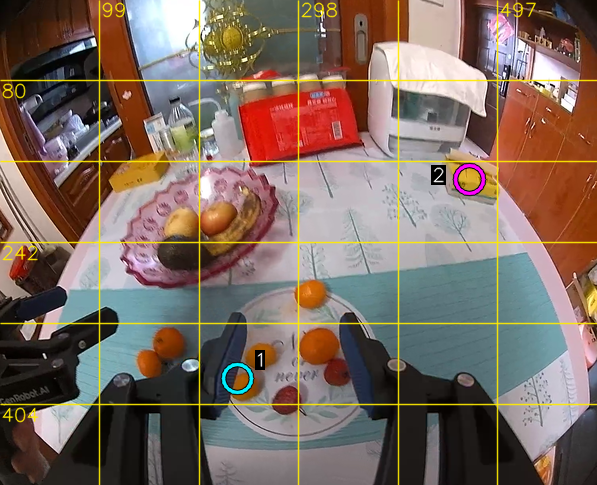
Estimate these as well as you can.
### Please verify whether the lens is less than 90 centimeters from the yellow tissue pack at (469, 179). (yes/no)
yes

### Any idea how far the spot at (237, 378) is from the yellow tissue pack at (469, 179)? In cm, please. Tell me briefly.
Roughly 55.9 centimeters in a straight line.

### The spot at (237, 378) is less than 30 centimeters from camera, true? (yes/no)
yes

